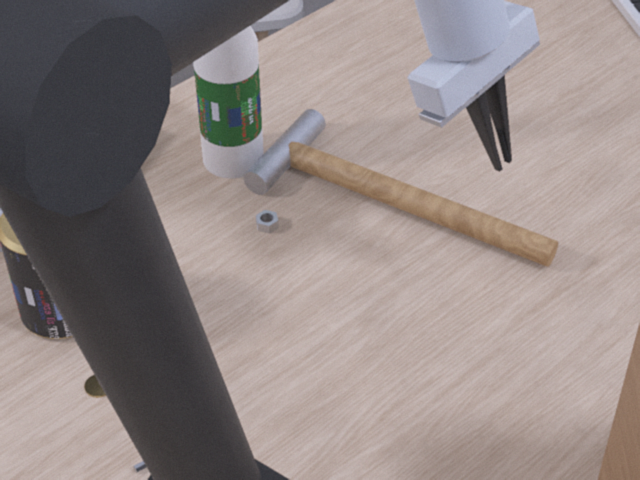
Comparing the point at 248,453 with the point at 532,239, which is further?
the point at 532,239

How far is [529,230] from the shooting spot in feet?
3.611

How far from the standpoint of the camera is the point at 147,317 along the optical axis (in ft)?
1.790

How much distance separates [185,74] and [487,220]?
5.496 feet

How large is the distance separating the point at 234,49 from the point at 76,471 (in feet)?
1.286

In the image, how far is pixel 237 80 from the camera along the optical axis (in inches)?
43.60

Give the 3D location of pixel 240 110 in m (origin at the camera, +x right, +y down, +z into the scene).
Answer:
(-0.074, -0.120, 1.132)

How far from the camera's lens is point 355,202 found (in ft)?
3.814

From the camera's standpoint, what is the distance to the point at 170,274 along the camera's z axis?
550mm

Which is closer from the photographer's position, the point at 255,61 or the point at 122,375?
the point at 122,375

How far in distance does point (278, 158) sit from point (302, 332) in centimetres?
20.2

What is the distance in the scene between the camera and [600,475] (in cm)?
88.5

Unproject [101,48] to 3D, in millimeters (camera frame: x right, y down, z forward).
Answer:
(-75, -66, 419)

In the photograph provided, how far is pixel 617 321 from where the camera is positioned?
41.49 inches

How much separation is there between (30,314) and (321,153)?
32.1cm

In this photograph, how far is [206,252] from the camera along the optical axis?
1.117 metres

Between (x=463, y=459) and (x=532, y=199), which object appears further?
(x=532, y=199)
